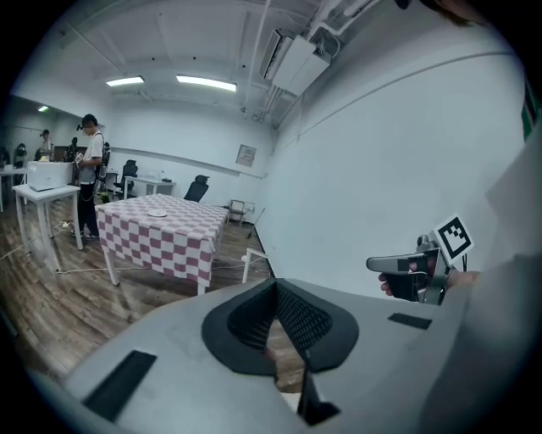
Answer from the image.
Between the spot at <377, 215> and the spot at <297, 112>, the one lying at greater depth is the spot at <297, 112>.
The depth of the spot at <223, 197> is 3.46 m.
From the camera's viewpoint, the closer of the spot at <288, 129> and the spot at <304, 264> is the spot at <304, 264>.
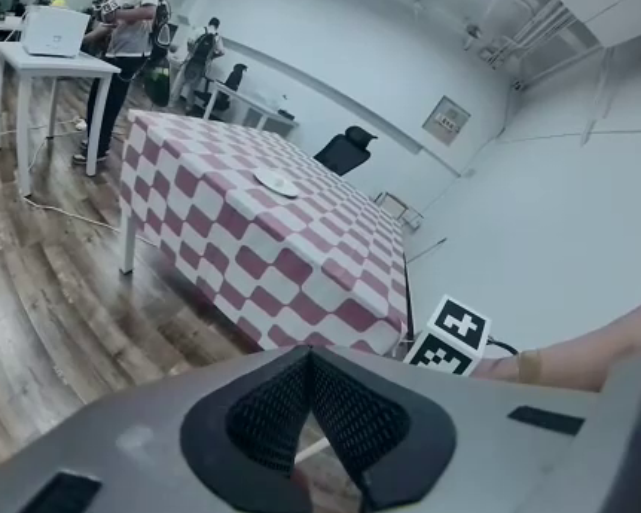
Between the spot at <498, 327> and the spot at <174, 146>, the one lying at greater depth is the spot at <498, 327>.
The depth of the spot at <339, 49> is 2.40 m.
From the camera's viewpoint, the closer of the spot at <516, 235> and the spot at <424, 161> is the spot at <516, 235>.
